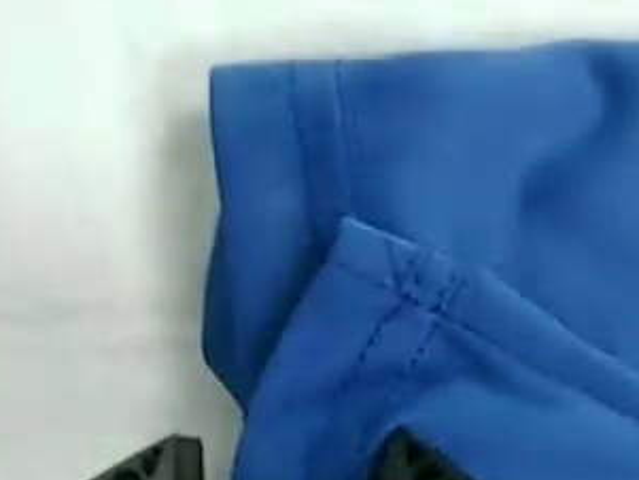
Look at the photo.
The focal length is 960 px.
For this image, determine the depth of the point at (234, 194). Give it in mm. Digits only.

148

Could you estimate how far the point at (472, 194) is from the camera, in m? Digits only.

0.148

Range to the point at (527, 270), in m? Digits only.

0.149

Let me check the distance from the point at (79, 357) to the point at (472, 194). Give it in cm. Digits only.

7.1

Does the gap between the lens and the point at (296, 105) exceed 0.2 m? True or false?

False.

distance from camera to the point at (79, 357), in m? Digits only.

0.161

